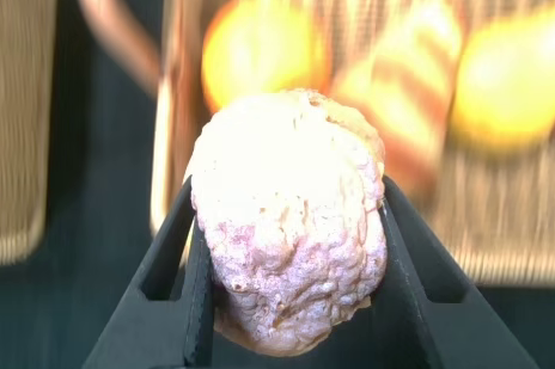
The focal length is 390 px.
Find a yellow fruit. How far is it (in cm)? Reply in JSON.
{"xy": [267, 48], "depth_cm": 18.9}
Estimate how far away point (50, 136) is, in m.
0.26
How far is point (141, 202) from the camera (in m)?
0.26
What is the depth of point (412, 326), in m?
0.08
